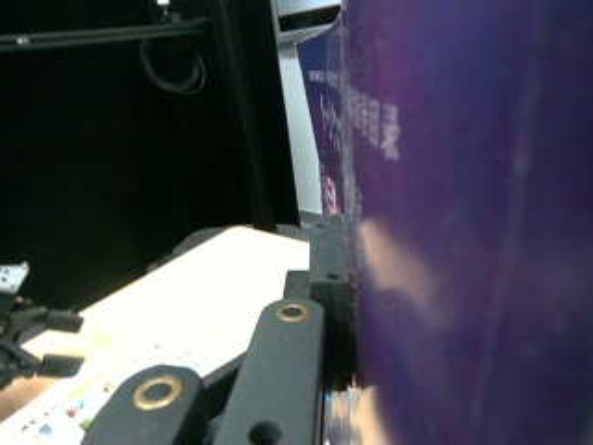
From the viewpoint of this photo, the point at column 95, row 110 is 1.5 m away.
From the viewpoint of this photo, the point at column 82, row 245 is 1.6 m away.
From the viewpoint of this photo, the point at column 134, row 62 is 1.6 m away.
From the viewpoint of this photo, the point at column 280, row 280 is 0.6 m away.
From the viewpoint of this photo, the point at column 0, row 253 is 1.4 m away.
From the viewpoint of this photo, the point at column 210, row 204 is 2.0 m away.
